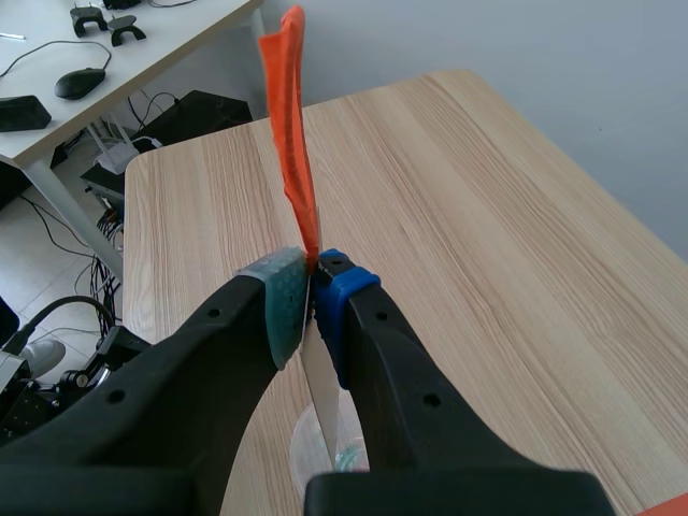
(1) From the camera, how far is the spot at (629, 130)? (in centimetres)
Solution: 69.9 cm
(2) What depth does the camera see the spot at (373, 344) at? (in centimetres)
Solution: 8.1 cm
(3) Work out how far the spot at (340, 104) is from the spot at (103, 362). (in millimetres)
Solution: 528 mm
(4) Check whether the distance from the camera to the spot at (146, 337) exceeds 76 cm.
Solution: no
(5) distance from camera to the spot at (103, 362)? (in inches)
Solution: 13.8 in
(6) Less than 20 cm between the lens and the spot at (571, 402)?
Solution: no
